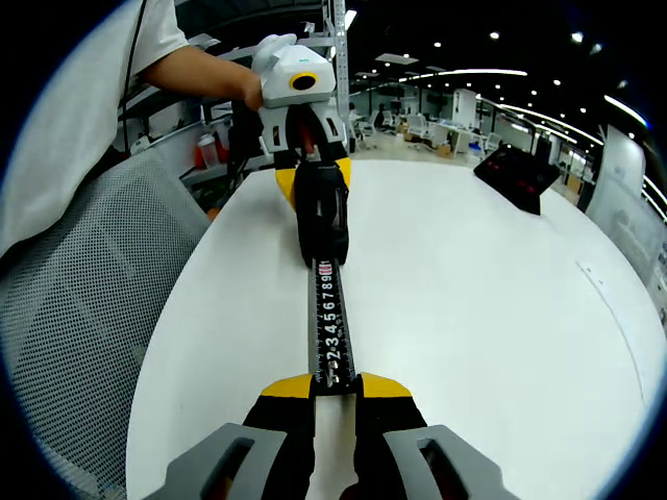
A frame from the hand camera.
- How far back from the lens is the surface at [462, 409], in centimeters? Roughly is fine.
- It's about 10 cm away.
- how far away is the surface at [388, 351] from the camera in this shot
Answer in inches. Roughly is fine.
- Depth: 5 in.
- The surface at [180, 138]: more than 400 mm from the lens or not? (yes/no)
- Yes.
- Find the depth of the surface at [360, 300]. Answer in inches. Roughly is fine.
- 7 in from the camera.
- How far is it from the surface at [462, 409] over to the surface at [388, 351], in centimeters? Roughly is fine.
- The distance is about 7 cm.
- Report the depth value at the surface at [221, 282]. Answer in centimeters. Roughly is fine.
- Somewhere near 19 cm.
